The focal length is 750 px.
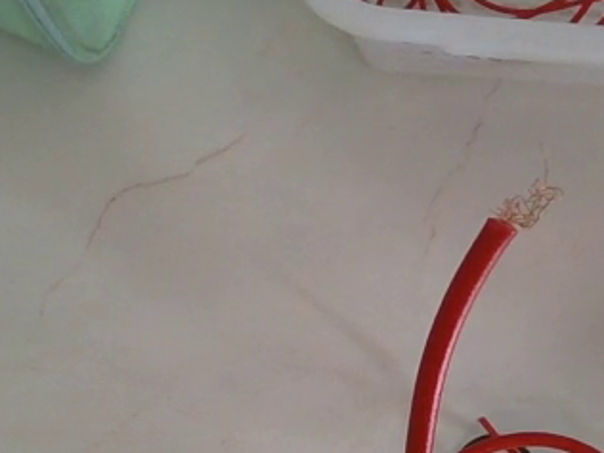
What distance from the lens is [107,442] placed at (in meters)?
0.350

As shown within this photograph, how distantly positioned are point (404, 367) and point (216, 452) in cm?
9.6

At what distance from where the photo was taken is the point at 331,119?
15.50 inches

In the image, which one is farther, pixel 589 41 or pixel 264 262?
pixel 264 262

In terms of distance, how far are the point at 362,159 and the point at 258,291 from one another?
85mm

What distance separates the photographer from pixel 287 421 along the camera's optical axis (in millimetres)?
352

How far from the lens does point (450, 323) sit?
93 millimetres

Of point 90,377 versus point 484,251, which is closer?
point 484,251

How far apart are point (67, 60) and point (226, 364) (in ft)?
0.566

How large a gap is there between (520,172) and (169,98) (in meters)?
0.183

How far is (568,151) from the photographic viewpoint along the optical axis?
38.9 centimetres

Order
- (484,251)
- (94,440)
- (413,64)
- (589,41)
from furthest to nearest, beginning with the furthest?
1. (413,64)
2. (94,440)
3. (589,41)
4. (484,251)

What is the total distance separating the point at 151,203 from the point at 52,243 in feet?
0.163

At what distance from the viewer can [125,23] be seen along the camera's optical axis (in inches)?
16.02

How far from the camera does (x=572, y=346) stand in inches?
14.19

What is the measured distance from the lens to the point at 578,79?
38.6 centimetres

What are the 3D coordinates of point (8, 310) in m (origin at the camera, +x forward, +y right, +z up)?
(0.367, -0.135, -0.040)

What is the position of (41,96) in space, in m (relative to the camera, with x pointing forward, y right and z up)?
(0.396, -0.126, 0.063)

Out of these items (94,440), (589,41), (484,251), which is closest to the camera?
(484,251)

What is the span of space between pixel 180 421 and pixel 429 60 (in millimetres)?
208

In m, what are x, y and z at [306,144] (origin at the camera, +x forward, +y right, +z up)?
(0.390, 0.003, 0.041)

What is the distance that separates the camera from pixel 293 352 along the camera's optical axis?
361mm
